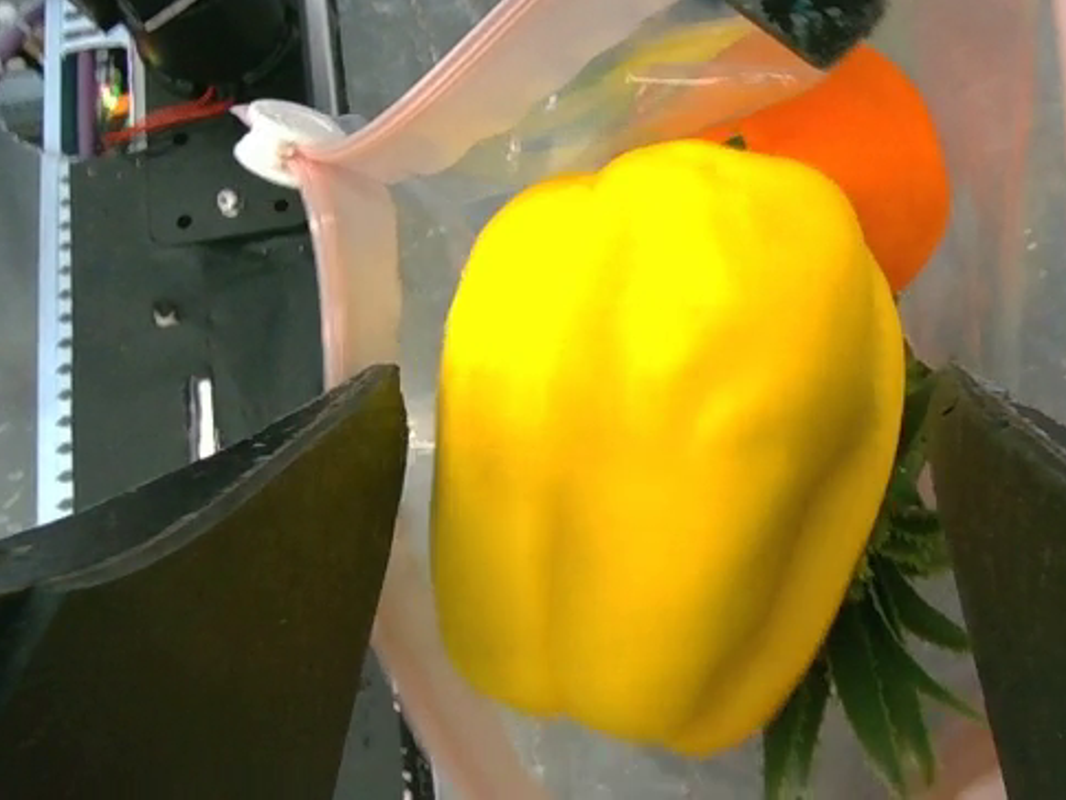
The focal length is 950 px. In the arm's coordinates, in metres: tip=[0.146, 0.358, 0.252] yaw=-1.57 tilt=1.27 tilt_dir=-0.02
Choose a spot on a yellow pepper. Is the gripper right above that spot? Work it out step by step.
Yellow pepper: pixel (671, 392)
Going straight down, the gripper lands at: (666, 382)
Offset right in the image ≈ 0.000 m
Offset up in the image ≈ -0.007 m
Image right, in the arm's axes = (cos(yaw), sin(yaw)) = (cos(-1.57), sin(-1.57)) = (0.001, -1.000)
Image up, in the arm's axes = (-sin(yaw), cos(yaw)) = (1.000, 0.001)
Move = offset right × image right + offset up × image up = 0.000 × (0.001, -1.000) + (-0.007) × (1.000, 0.001) = (-0.007, 0.000) m
Target = tip + move = (0.146, 0.358) + (-0.007, 0.000) = (0.139, 0.358) m
Length of the move = √((-0.007)² + 0.000²) = 0.007 m
Lined up (within 0.02 m)? 0.007 < 0.02, so yes
